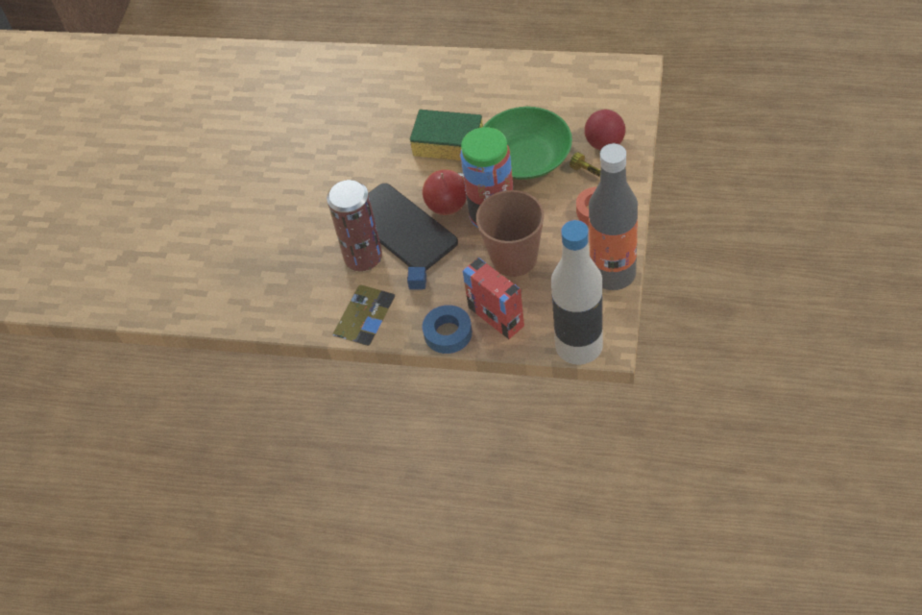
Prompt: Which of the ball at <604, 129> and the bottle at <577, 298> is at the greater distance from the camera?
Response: The ball.

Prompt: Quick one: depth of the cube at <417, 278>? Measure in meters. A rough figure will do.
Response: 1.7m.

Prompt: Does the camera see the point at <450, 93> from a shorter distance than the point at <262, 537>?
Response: Yes.

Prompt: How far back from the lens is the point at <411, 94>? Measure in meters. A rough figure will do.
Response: 1.9m.

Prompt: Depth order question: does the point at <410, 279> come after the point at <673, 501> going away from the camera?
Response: No.

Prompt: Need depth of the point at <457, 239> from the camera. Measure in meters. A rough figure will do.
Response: 1.7m.

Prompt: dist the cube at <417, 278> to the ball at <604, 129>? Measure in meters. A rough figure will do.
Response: 0.3m.

